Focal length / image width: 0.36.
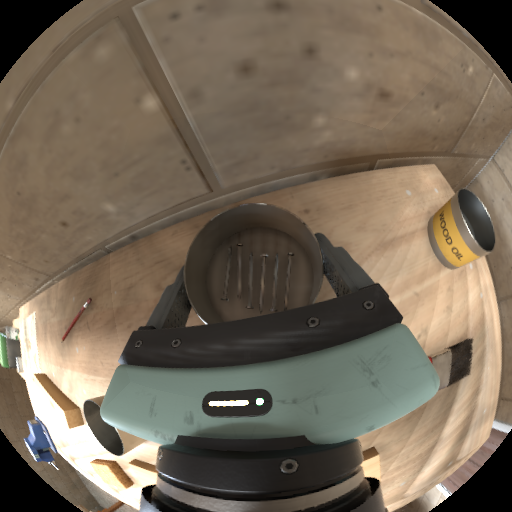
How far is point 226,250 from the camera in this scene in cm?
17.4

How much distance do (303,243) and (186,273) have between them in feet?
0.325

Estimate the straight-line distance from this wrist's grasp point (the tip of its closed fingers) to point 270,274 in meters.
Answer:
0.022

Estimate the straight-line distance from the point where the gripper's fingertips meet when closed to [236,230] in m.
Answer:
0.038

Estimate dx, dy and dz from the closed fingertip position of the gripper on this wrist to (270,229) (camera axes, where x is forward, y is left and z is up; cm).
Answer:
(2.1, -1.7, 2.7)

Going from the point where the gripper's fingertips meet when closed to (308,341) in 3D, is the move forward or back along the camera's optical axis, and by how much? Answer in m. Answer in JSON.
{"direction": "back", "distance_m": 0.102}

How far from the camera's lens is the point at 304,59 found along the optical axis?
0.266 feet

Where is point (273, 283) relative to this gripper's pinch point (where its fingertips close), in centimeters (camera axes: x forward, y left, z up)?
(0.5, -1.8, -2.1)

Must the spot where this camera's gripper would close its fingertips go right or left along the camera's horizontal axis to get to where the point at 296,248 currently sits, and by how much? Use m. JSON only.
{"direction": "right", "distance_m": 0.039}

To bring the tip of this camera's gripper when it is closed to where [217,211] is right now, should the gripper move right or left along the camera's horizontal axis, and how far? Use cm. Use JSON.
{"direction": "left", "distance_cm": 4.7}

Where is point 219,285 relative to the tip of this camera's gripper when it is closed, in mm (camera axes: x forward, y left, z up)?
(12, 30, -24)

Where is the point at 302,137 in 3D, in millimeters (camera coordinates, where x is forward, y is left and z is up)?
(160, -48, 122)

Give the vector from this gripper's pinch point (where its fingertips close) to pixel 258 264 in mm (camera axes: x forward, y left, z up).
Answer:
(12, -5, -5)

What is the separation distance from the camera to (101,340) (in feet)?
0.658

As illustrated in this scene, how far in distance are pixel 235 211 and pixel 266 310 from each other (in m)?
0.086

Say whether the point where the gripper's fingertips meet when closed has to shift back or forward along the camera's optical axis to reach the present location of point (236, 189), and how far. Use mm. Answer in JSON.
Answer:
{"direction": "forward", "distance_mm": 67}

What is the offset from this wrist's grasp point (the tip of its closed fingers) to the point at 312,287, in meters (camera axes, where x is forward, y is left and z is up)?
(-0.002, -0.051, -0.024)

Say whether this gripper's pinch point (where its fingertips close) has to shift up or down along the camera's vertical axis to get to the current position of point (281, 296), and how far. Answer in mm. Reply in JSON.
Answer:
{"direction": "down", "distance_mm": 32}

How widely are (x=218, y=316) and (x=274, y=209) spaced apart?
3.97 inches

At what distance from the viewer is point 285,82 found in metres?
0.101
